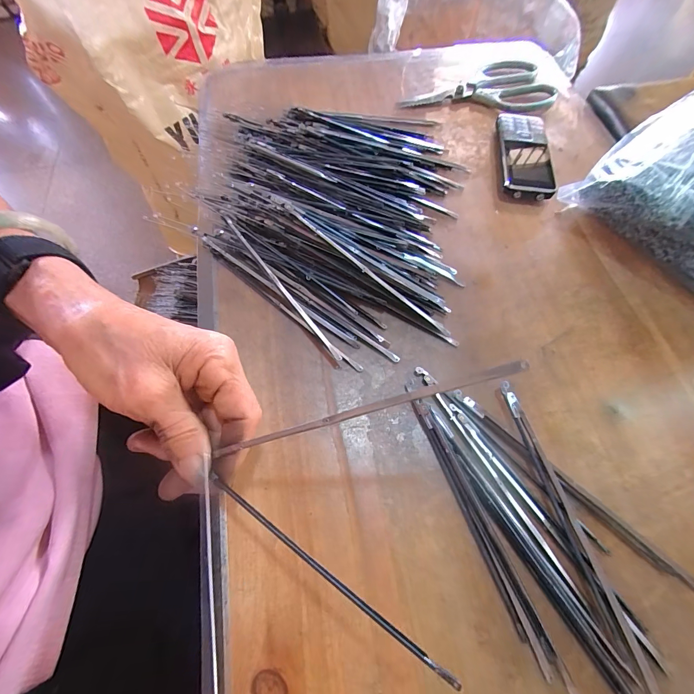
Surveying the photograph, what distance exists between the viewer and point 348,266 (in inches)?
11.62

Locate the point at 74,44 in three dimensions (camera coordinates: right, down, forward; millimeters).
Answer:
(-394, -439, 486)

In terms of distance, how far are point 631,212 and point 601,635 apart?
34.6 cm

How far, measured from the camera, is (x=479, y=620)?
0.671ft

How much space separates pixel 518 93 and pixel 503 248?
9.71 inches

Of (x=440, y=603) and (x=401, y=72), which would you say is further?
(x=401, y=72)

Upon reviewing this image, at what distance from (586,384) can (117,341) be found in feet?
1.08

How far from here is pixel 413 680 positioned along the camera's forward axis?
192mm

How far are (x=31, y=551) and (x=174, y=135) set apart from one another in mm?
677

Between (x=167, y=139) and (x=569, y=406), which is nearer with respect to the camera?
(x=569, y=406)

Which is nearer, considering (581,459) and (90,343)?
(90,343)

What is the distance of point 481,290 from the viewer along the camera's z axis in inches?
12.08

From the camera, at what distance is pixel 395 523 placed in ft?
0.74

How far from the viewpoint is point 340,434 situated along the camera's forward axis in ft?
0.82

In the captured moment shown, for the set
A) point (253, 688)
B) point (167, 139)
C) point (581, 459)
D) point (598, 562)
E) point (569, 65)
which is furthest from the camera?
point (167, 139)

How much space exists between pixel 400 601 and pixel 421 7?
92.9 cm

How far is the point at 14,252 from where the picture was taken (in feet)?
0.61

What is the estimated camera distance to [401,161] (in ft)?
1.17

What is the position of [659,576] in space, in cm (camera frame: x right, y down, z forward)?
(20.2, 14.8, 21.7)

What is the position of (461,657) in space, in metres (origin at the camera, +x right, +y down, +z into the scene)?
(0.067, 0.182, 0.197)

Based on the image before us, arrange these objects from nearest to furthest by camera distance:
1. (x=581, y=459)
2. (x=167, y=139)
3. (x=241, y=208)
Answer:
(x=581, y=459) < (x=241, y=208) < (x=167, y=139)

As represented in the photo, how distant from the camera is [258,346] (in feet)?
0.92

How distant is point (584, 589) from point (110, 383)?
30.2 centimetres
